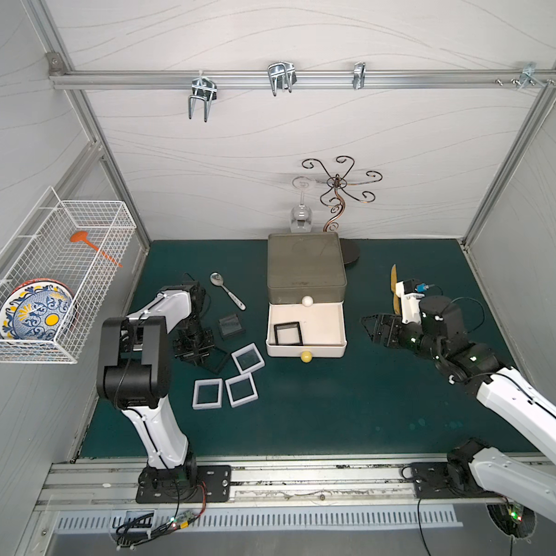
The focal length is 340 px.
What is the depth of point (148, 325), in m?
0.524
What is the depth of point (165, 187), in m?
1.091
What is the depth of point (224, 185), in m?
1.077
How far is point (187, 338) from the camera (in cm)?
77.4
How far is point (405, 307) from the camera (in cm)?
70.1
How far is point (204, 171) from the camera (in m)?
1.052
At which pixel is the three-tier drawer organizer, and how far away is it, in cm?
(307, 284), 85.3 cm
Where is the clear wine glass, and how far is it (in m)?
(300, 215), 0.971 m
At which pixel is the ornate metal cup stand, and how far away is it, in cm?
(332, 198), 87.2 cm
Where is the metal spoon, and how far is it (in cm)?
(215, 278), 111.0 cm
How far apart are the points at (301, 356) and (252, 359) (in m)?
0.171
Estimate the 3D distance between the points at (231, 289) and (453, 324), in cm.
69.8
